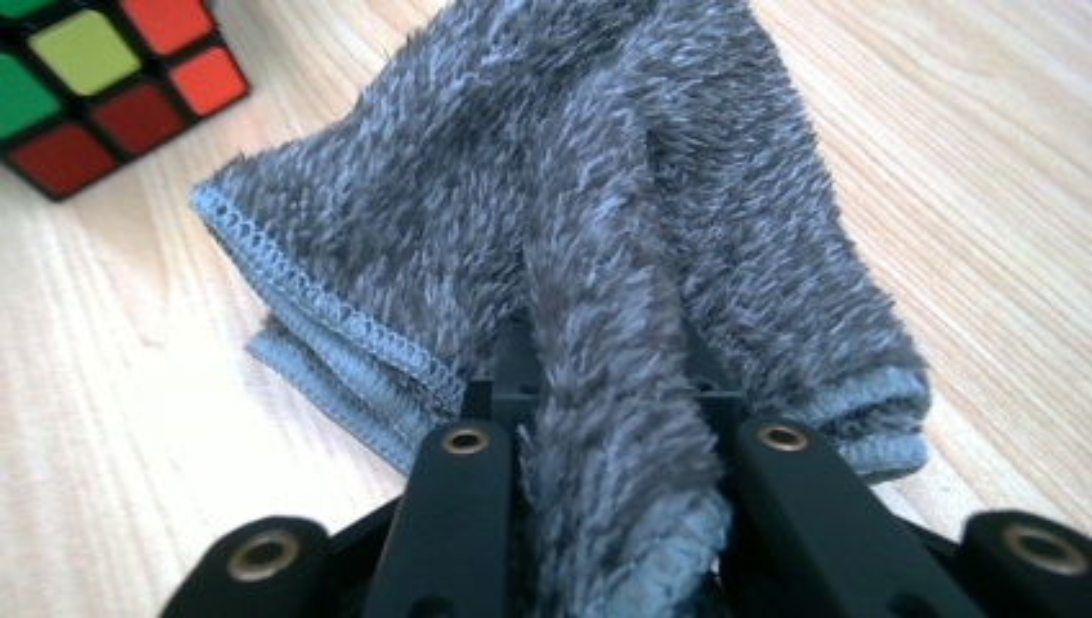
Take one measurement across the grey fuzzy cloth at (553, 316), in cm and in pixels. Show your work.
Physical size: about 10.3 cm
Opposite edges: (360, 437), (815, 154)
Size in the image = sqrt((815 - 360)^2 + (437 - 154)^2) = 536 px
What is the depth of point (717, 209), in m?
0.107
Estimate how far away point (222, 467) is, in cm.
11.1
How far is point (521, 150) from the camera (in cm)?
9.7
